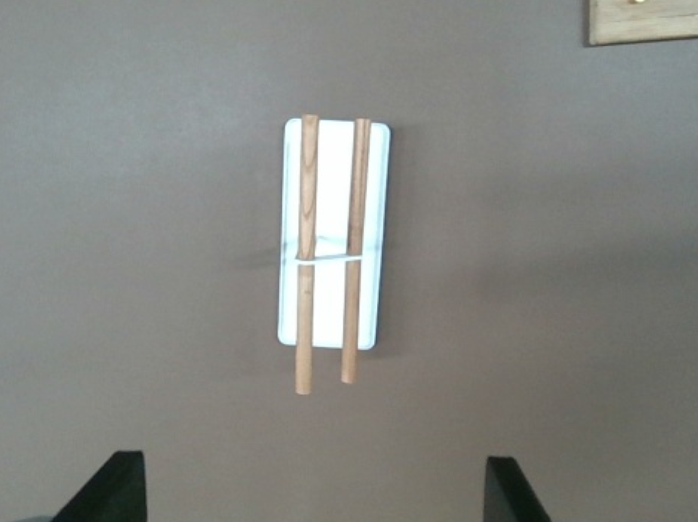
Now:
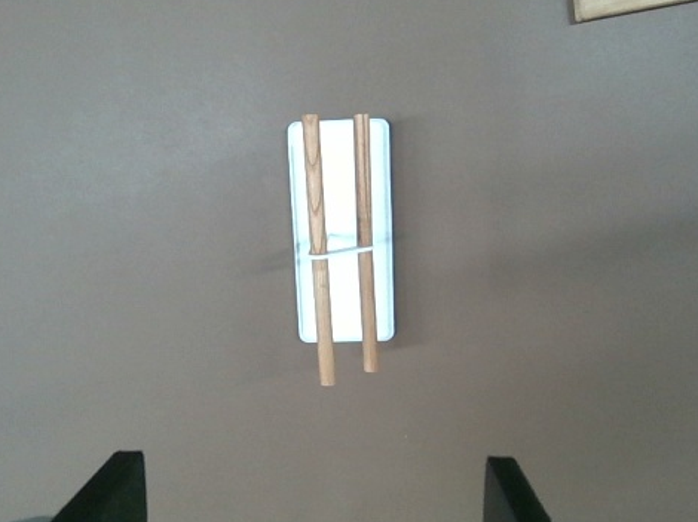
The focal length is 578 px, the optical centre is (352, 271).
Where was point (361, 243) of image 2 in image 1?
[350, 252]
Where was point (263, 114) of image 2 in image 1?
[261, 107]
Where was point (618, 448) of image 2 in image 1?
[588, 477]
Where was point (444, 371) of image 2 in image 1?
[422, 385]
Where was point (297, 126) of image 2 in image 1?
[296, 123]
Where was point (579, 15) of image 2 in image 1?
[594, 39]
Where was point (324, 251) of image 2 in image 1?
[311, 256]
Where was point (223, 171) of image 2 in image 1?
[215, 161]
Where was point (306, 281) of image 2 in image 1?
[290, 282]
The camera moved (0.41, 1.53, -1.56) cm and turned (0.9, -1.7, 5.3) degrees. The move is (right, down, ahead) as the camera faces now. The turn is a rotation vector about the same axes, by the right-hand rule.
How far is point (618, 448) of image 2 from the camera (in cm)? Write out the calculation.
In image 1: (588, 477)
Lens distortion: small
Corrected for the turn = (588, 477) rotated by (-0.9, 1.7, -5.3) degrees = (629, 466)
Disparity in y = 466 - 448 = 18 px
Pixels from centre = 466 - 271 = 195 px
Depth = (focal length × move down - pixels from centre × move ahead) / disparity = (578 × 1.53 - 195 × (-1.56)) / 18 = (884.34 - (-304.2)) / 18 = 1188.54 / 18 = 66.0 cm
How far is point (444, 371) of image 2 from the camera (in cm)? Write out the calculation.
In image 1: (422, 385)
Lens distortion: small
Corrected for the turn = (422, 385) rotated by (-0.9, 1.7, -5.3) degrees = (450, 387)
Disparity in y = 387 - 371 = 16 px
Pixels from centre = 387 - 271 = 116 px
Depth = (focal length × move down - pixels from centre × move ahead) / disparity = (578 × 1.53 - 116 × (-1.56)) / 16 = (884.34 - (-180.96)) / 16 = 1065.3 / 16 = 66.6 cm
